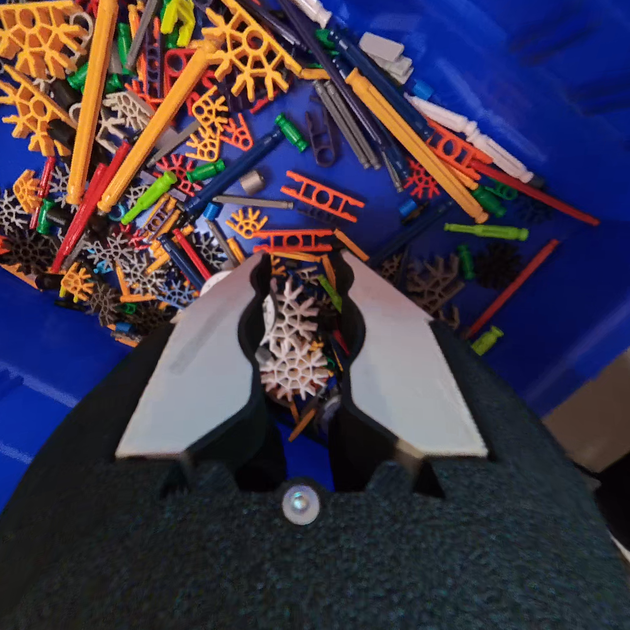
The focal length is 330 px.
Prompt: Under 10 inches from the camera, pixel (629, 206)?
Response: yes

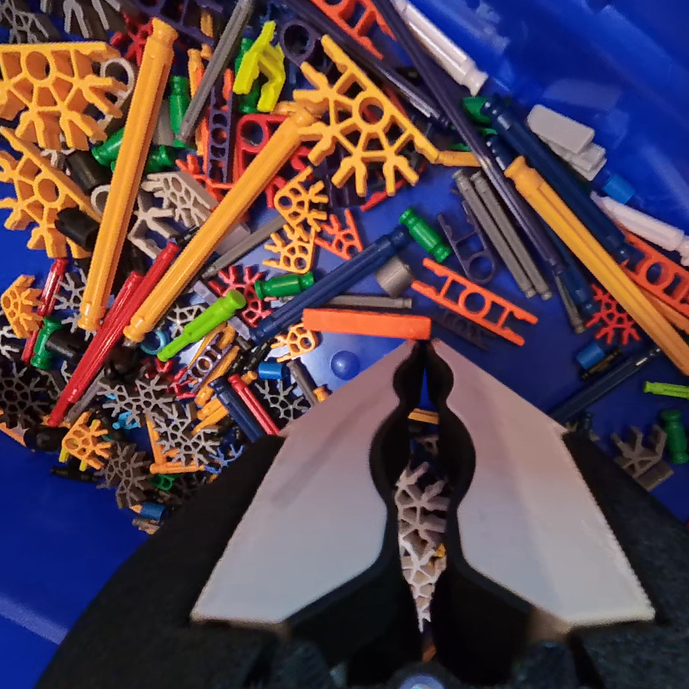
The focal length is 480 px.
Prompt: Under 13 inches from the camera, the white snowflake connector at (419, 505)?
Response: yes

